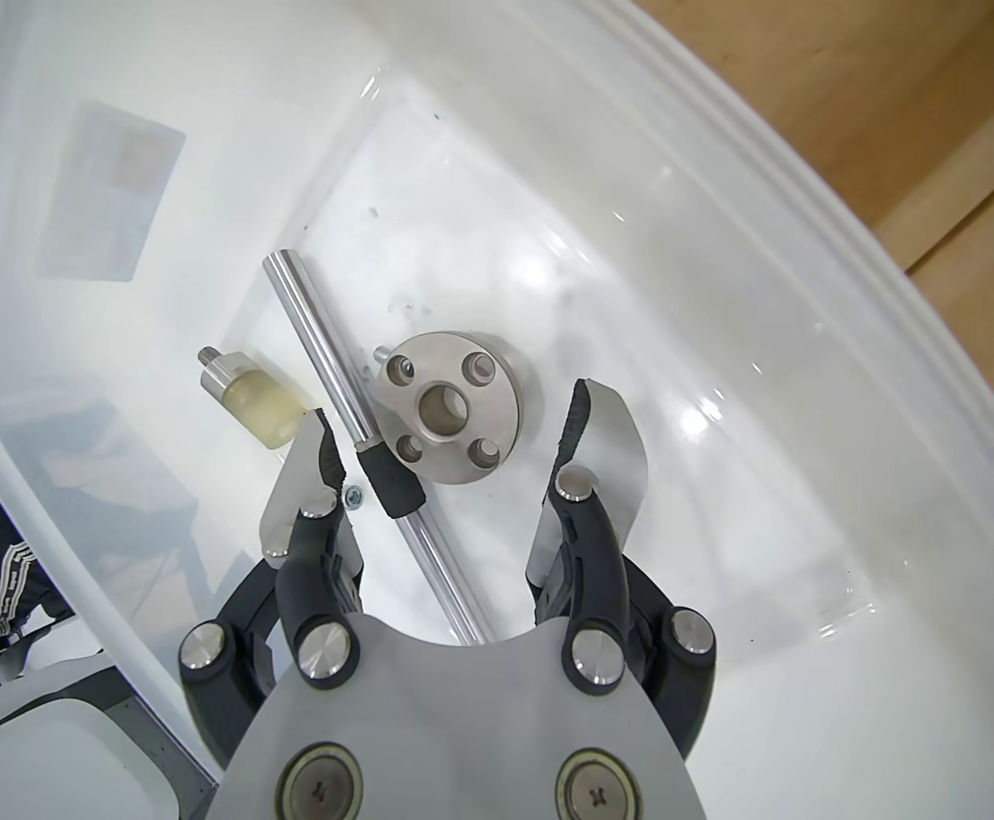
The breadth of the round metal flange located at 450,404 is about 5.9 cm.
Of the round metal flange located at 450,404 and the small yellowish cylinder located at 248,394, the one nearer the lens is the round metal flange.
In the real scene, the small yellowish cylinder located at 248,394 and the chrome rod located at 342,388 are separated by 4.5 cm, point to point.
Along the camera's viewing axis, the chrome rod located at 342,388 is 16.4 cm out.
